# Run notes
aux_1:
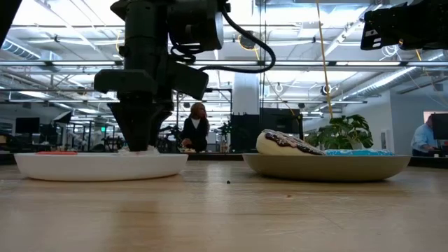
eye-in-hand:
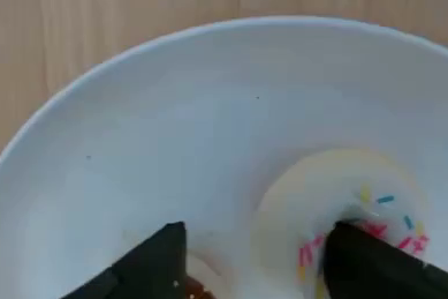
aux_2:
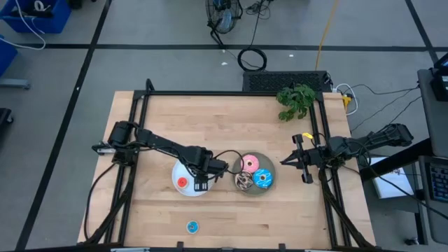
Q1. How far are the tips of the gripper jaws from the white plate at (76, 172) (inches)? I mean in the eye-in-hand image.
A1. 2.3

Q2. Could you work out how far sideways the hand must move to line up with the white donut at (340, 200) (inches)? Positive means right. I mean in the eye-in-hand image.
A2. 1.0

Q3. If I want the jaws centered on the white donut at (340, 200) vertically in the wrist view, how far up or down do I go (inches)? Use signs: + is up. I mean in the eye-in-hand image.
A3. 0.3

